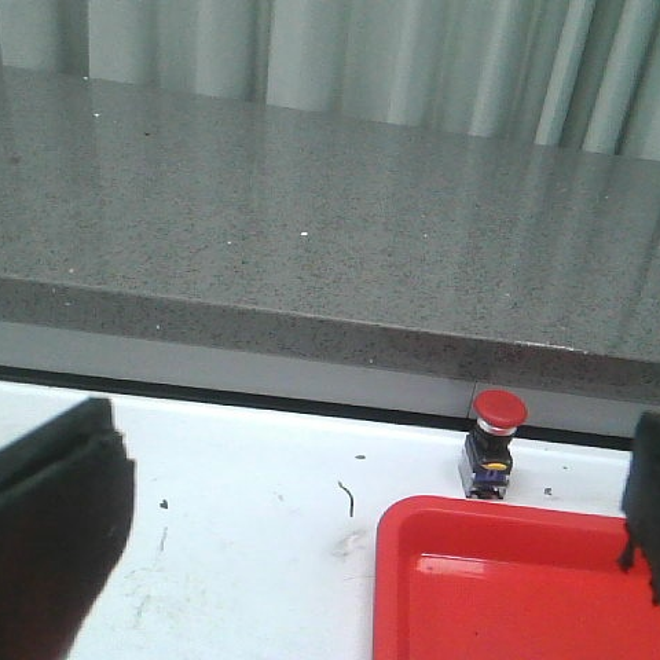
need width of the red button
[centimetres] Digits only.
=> 3.9
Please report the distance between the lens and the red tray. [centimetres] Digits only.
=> 43.8
